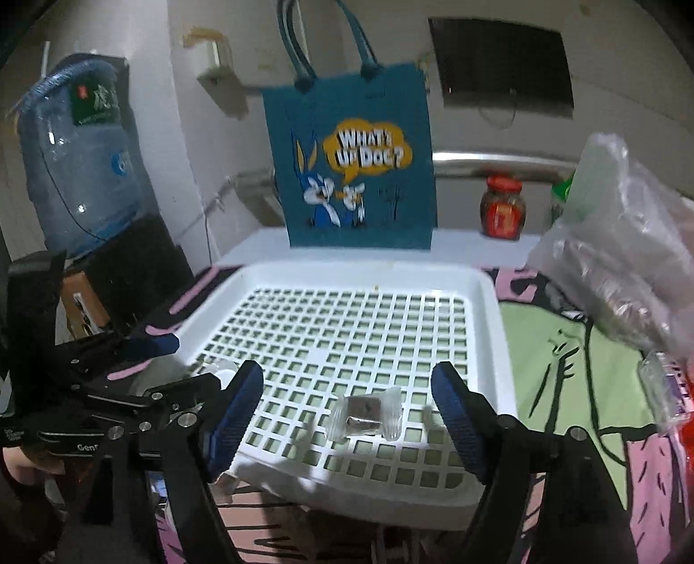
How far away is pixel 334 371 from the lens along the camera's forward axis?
0.223m

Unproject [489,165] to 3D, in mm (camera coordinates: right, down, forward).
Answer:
(254, -210, 413)

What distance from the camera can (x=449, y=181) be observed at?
478 mm

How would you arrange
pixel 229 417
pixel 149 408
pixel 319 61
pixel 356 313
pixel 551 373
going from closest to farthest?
pixel 229 417, pixel 149 408, pixel 551 373, pixel 356 313, pixel 319 61

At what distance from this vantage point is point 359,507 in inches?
4.12

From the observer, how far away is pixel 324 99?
0.366m

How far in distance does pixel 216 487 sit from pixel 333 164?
0.443 meters

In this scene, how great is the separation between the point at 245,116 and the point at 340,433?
0.703m

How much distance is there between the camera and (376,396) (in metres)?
0.174

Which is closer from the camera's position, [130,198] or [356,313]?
[356,313]

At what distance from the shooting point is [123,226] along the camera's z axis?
1.346 ft

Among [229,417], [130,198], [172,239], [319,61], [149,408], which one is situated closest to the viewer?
[229,417]

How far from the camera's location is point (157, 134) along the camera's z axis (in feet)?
1.366

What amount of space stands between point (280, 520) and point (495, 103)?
168.3 cm

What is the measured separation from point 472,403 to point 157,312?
45.3 centimetres

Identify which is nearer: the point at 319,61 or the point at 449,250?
the point at 449,250

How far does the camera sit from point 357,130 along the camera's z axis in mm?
380

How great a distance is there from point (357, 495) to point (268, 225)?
69.0 centimetres

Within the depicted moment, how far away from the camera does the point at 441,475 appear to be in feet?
0.433

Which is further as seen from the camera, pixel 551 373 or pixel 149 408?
pixel 551 373

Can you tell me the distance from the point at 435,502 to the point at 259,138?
30.72 inches

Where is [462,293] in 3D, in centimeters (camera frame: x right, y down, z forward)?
(12.6, 1.2, 28.2)

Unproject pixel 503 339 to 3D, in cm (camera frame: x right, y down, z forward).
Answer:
(12.4, 4.5, 18.9)
